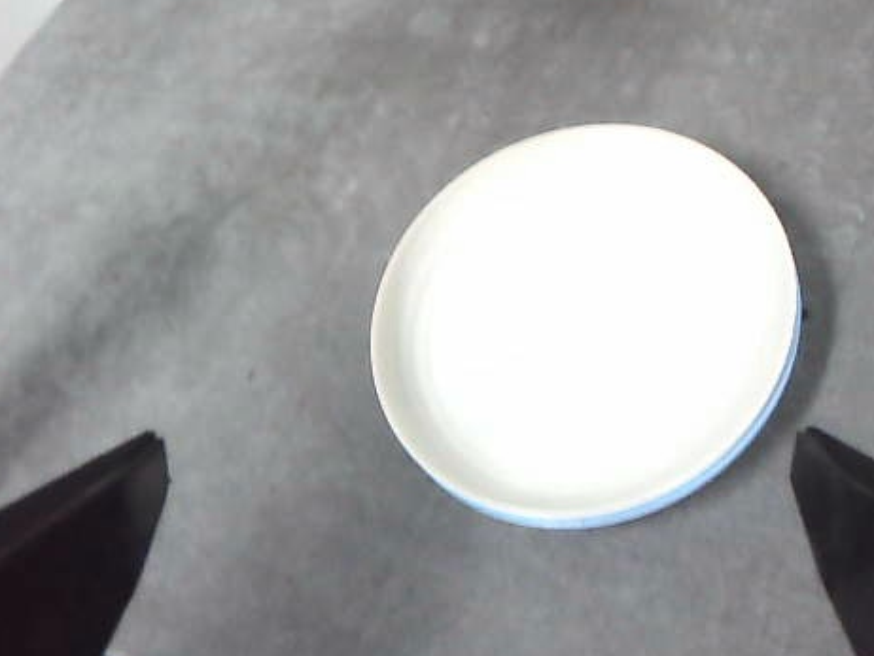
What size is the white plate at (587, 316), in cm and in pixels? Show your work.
Physical size ≈ 20.4 cm
Opposite edges: (390, 424), (781, 229)
Apparent size = √((781 - 390)² + (424 - 229)²) = 437 px
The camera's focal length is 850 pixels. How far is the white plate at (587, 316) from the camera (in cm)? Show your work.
Distance = focal length · physical size / apparent size = 850 · 20.4 / 437 = 39.7 cm
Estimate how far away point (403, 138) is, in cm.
55.4
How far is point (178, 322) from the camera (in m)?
0.538
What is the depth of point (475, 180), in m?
0.476
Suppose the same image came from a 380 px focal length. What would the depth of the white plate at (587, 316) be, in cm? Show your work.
Distance = focal length · physical size / apparent size = 380 · 20.4 / 437 = 17.7 cm
